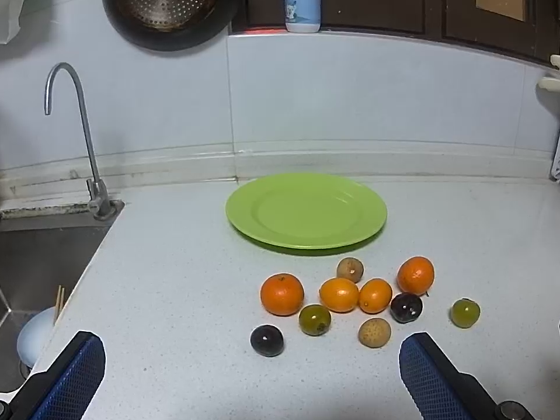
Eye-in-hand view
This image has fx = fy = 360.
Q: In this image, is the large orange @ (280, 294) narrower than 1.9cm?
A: no
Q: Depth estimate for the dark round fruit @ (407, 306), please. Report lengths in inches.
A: 11.9in
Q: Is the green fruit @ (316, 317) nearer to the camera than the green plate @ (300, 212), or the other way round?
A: the green fruit
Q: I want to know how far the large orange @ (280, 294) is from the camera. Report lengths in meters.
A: 0.321m
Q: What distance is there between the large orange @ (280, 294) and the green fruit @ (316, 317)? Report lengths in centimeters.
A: 4.0cm
